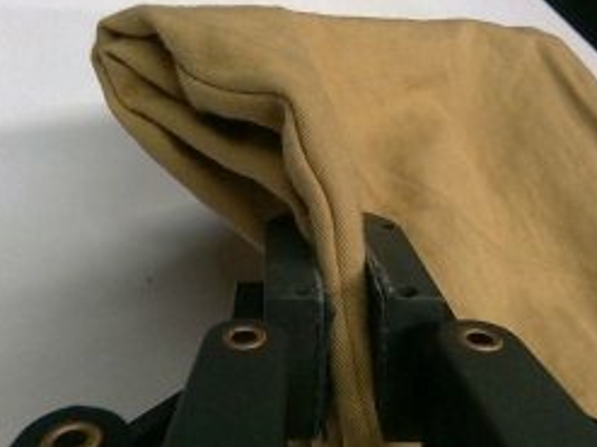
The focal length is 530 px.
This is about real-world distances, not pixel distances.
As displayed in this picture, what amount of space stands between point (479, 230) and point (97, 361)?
0.107 metres

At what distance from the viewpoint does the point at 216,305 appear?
0.538 feet

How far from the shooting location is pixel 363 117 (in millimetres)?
147

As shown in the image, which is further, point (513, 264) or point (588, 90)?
point (588, 90)

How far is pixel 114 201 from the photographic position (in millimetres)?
170

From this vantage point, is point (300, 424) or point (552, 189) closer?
point (300, 424)

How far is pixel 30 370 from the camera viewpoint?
13.0 centimetres

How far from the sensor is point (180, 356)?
15.0 centimetres

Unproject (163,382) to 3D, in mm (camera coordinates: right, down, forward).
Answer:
(-37, 44, 143)

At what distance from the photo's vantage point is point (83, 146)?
0.582 feet

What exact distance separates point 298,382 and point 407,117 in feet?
0.337

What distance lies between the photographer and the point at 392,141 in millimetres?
145

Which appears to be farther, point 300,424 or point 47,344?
point 47,344

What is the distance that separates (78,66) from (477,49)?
148mm

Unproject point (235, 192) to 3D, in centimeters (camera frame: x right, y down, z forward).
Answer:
(-1.3, -0.7, 11.0)

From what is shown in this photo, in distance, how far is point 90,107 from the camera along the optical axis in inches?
7.42

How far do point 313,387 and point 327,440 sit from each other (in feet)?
0.034
